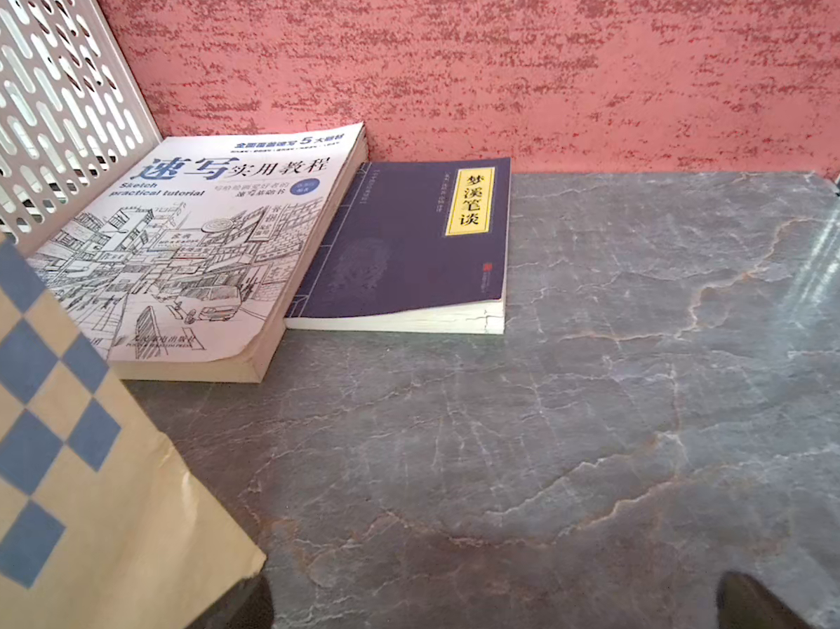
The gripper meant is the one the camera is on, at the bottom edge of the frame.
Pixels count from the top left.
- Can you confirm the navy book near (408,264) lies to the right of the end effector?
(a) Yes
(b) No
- (b) No
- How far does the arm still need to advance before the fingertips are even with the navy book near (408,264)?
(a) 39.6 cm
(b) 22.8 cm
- (b) 22.8 cm
